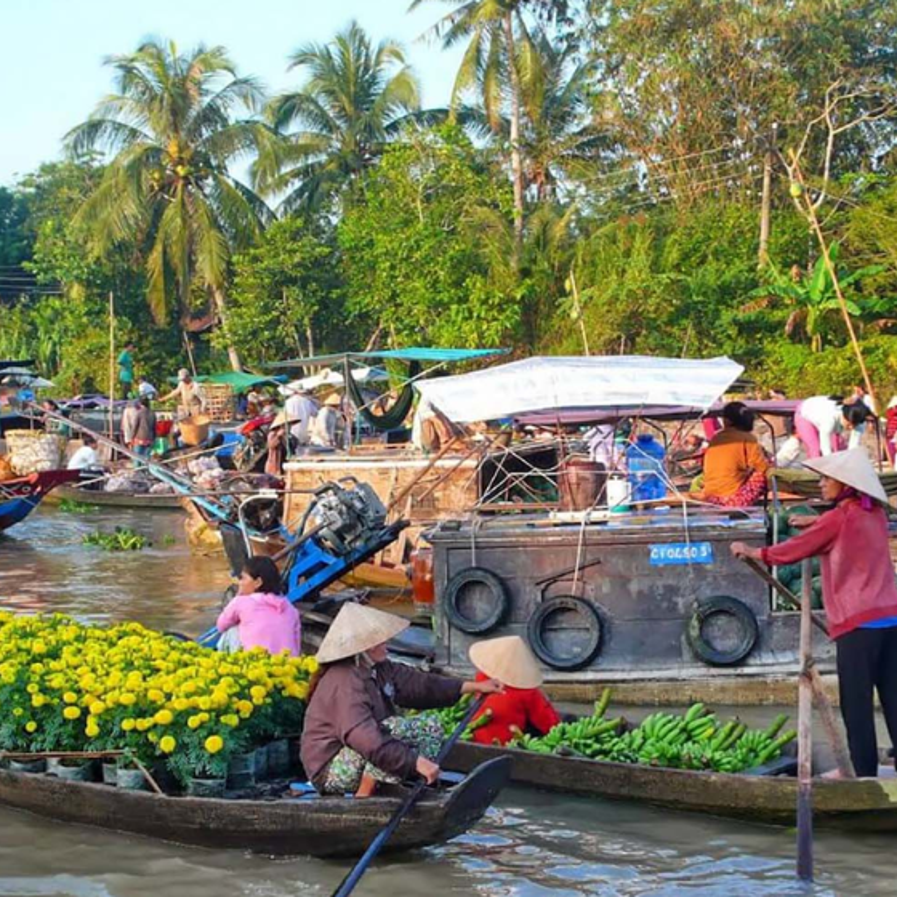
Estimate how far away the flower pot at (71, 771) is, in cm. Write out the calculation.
Edges: (47, 769), (94, 771)
Physical span ~ 20.7 cm
Span in pixels = sqrt((94 - 47)**2 + (771 - 769)**2) = 47 px
Focal length ~ 1430 px
Depth = focal length * physical span / span in pixels = 1430 * 20.7 / 47 = 629.8 cm
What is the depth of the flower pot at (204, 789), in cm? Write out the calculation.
Edges: (187, 787), (226, 788)
Physical span ~ 16.4 cm
Span in pixels = sqrt((226 - 187)**2 + (788 - 787)**2) = 39 px
Depth = focal length * physical span / span in pixels = 1430 * 16.4 / 39 = 601.3 cm
